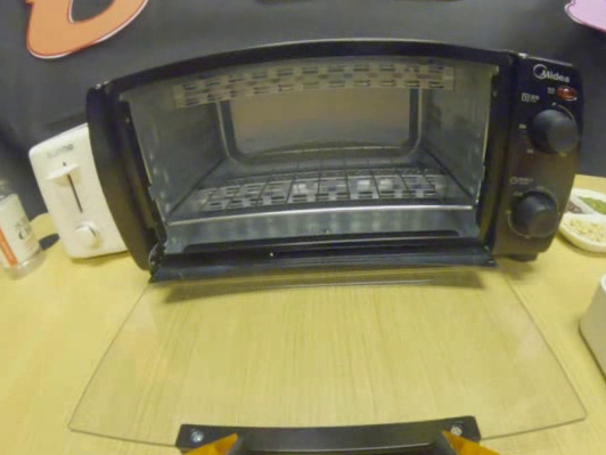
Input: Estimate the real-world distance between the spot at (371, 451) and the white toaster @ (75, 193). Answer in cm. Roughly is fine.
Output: It's about 37 cm.
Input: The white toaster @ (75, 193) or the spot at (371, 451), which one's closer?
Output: The spot at (371, 451), I think.
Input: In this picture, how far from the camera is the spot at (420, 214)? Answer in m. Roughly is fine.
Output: I'd say 0.28 m.
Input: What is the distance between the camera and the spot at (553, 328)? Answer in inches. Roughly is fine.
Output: Depth: 8 in.
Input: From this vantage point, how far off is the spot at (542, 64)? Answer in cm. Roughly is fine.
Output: The camera is 19 cm from the spot at (542, 64).
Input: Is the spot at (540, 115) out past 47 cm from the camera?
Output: no
